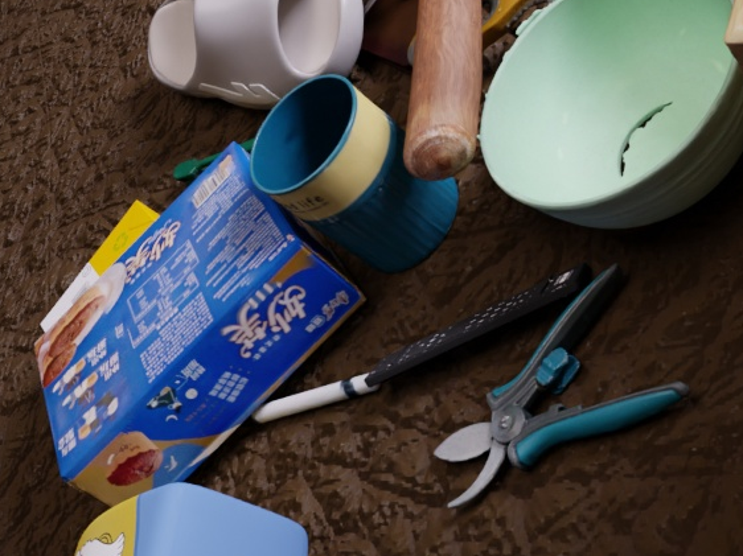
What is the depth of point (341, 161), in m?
0.708
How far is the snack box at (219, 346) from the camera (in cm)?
79.1
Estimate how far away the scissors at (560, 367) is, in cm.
60.2
